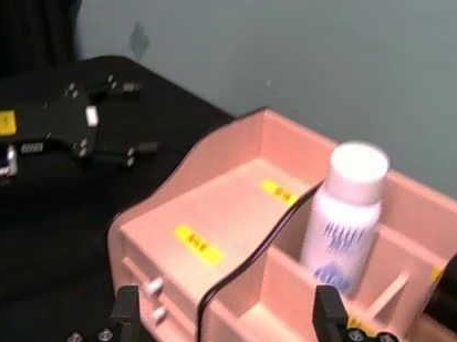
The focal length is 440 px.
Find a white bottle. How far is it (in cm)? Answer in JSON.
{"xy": [346, 206], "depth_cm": 26.7}
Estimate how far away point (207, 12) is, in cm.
68.1
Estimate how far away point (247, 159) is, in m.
0.45
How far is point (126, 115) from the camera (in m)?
0.70
